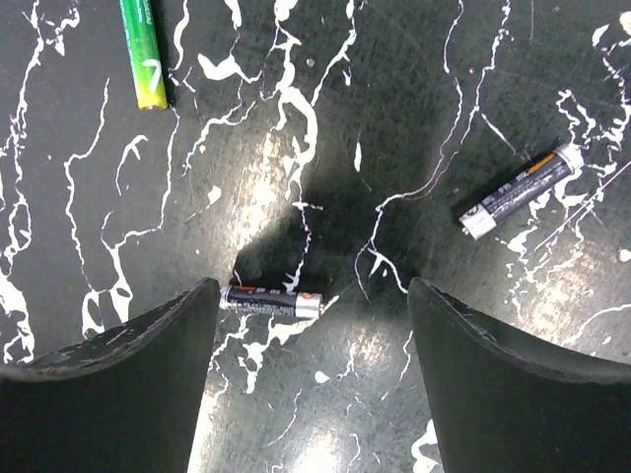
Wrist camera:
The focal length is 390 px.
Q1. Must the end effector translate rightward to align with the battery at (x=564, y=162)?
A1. yes

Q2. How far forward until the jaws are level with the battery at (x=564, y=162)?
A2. Estimated 18 mm.

